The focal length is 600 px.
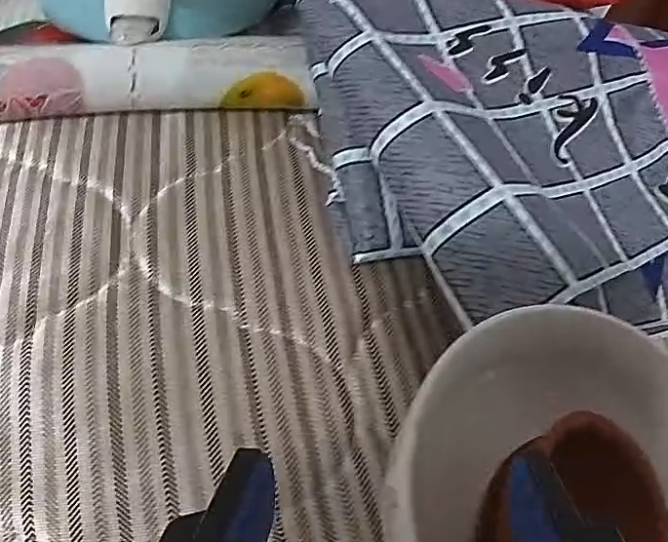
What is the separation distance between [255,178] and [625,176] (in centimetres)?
17.6

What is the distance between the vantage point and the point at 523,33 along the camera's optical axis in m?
0.259

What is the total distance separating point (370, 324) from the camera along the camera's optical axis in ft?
0.749

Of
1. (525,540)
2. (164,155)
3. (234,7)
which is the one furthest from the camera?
(234,7)

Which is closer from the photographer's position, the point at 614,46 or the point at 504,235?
the point at 504,235

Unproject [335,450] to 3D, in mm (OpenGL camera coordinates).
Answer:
(0, -60, -195)

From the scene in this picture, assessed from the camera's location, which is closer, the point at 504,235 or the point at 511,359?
the point at 511,359

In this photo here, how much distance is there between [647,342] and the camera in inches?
6.92

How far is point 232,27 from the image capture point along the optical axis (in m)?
0.293

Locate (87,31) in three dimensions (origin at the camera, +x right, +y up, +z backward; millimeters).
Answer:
(-126, 121, -267)

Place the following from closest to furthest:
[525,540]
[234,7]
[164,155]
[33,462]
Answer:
[525,540] < [33,462] < [164,155] < [234,7]

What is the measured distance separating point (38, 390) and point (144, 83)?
13.9cm

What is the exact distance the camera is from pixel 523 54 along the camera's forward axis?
10.26 inches

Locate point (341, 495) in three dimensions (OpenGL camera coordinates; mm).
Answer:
(2, -73, -186)

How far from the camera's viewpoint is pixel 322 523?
17.9 cm

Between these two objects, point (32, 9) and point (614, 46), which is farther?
point (32, 9)

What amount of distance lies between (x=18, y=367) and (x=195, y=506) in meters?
0.079

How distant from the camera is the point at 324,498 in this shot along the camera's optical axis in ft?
0.604

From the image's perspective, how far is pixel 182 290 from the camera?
21.9 centimetres

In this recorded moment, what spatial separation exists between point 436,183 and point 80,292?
0.135m

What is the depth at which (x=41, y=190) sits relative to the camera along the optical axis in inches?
9.11

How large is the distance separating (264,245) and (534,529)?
0.553 ft

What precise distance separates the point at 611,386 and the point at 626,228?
10.2cm
